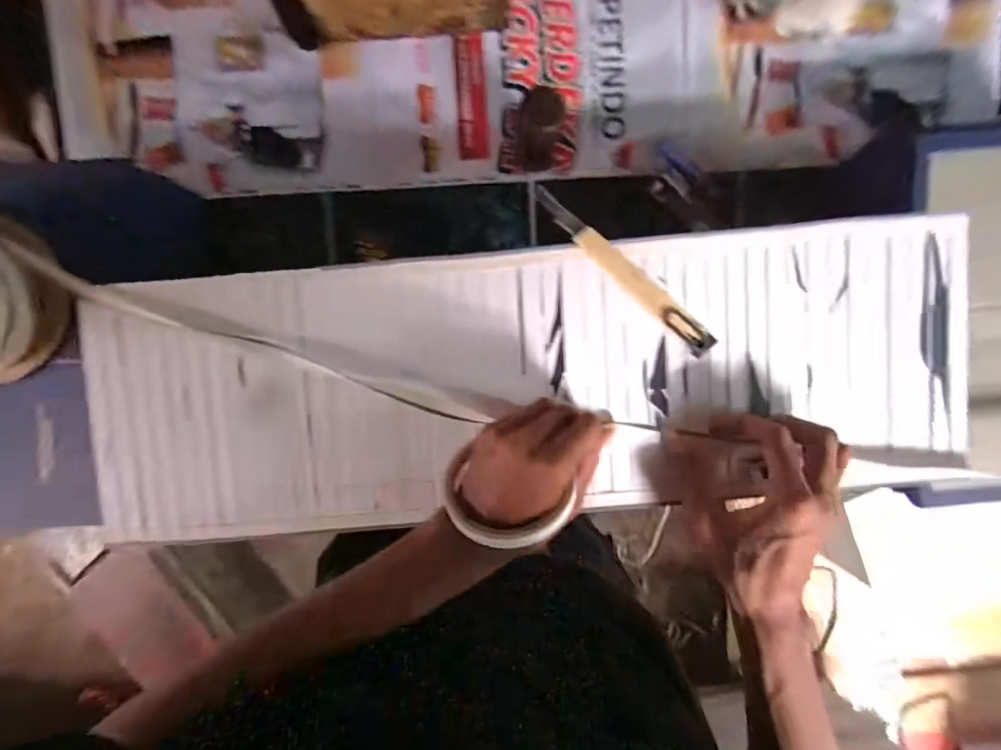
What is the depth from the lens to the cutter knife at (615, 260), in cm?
32.4
